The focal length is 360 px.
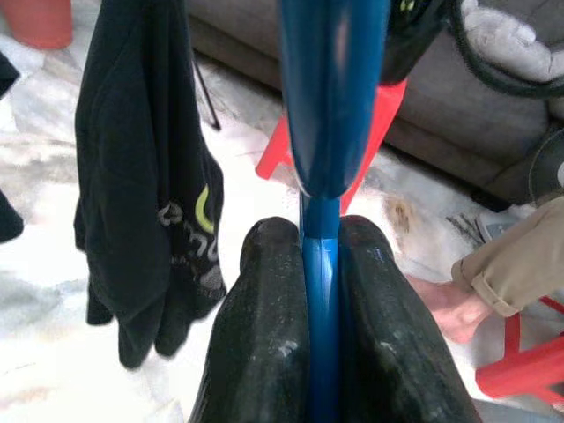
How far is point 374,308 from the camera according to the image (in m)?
0.062

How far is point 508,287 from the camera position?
885mm

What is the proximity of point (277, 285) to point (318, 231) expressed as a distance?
0.018 m

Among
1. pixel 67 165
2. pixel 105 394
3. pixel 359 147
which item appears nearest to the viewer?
pixel 359 147

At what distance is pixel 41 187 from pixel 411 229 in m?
1.168

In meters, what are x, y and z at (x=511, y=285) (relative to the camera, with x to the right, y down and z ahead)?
(0.559, 0.186, 0.879)

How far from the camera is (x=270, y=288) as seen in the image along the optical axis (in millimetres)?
66

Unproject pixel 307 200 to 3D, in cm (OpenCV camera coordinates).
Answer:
(0.5, -0.2, 7.9)

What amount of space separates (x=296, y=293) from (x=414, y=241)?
128.9 cm

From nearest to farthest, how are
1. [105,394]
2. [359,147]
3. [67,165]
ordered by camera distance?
[359,147], [105,394], [67,165]

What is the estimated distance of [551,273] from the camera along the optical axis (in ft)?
2.678

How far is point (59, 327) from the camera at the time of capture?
2.535 feet

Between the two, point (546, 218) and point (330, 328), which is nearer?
point (330, 328)

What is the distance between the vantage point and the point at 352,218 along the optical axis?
0.286 ft

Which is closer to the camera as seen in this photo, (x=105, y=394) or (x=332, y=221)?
(x=332, y=221)

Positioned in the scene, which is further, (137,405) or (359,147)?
(137,405)

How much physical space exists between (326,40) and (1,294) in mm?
974

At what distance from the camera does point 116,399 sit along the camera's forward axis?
0.728 meters

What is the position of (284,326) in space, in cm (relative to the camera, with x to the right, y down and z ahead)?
(0.0, 2.0, 6.0)

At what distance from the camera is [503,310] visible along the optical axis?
0.915 m

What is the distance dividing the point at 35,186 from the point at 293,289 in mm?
1109

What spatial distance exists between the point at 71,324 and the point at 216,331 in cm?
88.1

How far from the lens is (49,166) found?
0.999 meters
